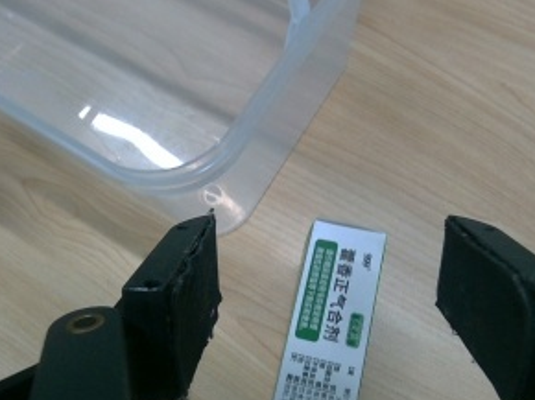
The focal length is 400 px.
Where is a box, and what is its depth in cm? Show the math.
Location: (320, 373)
Endpoints: (290, 328), (368, 344)
Size in the image = sqrt((368 - 290)^2 + (344 - 328)^2) = 80 px
Physical size: about 2.7 cm
Depth = focal length * physical size / size in the image = 400 * 2.7 / 80 = 13.5 cm
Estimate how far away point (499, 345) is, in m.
0.076
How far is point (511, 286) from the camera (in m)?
0.072
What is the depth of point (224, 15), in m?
0.293
